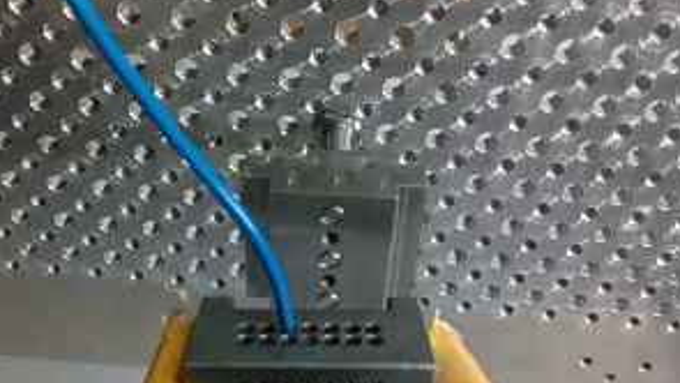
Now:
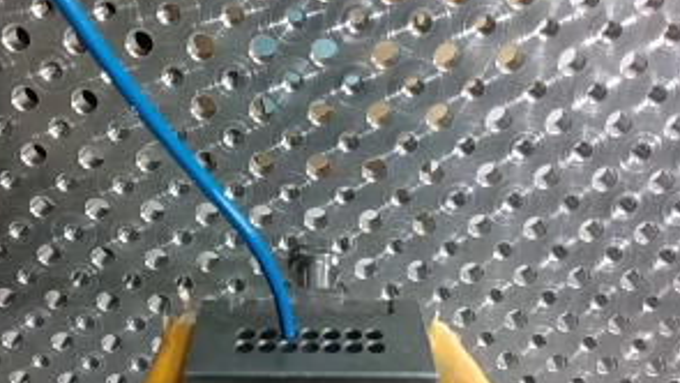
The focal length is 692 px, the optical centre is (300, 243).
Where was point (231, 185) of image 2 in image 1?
[262, 47]
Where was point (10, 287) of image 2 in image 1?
[52, 136]
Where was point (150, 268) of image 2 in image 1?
[184, 125]
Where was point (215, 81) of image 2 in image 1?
out of view
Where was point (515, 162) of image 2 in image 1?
[538, 35]
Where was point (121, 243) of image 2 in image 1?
[157, 98]
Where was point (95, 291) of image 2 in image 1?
[130, 144]
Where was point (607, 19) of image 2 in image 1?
out of view
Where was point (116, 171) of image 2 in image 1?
[152, 28]
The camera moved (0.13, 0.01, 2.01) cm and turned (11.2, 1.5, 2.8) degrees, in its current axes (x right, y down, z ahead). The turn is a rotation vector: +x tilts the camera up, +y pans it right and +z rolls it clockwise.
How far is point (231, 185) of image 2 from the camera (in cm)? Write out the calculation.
Same point in image 1: (262, 47)
Lens distortion: small
With the camera's turn undone = (262, 47) rotated by (-11.2, -1.5, -2.8) degrees = (239, 189)
Disparity in x = 239 − 231 = 8 px, too small to triangulate
Depth ≈ 25.2 cm
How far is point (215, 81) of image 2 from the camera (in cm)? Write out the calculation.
Same point in image 1: out of view, so can't triangulate
Depth ≈ 23.3 cm
